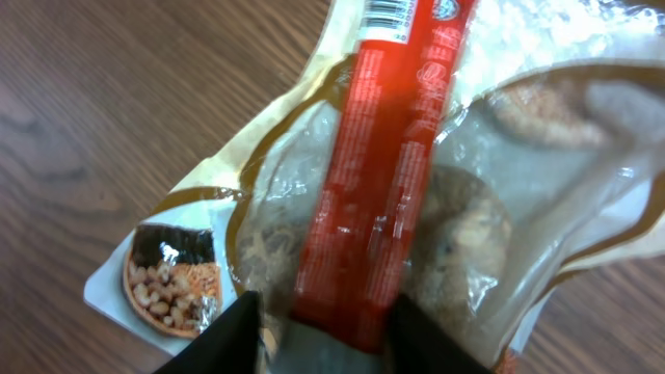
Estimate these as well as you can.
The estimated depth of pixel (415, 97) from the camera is 9.2cm.
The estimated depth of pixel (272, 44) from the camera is 14.3cm.
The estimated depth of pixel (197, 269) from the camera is 11.8cm.
